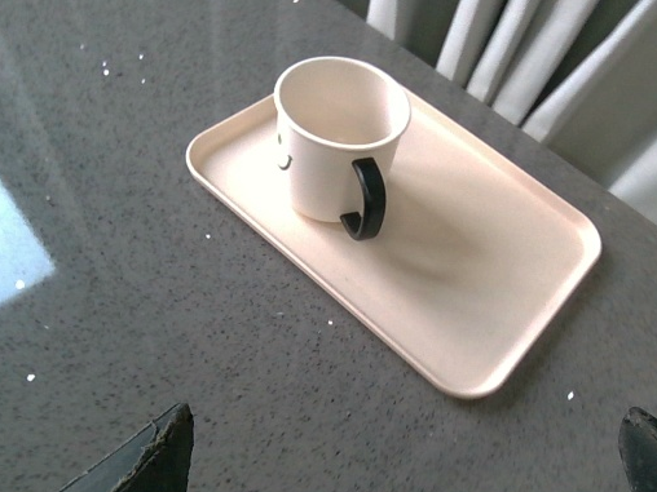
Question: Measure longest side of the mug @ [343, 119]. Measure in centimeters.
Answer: It comes to about 10.5 cm.

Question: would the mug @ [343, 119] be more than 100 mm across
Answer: no

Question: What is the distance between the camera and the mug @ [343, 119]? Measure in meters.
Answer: About 0.354 m.

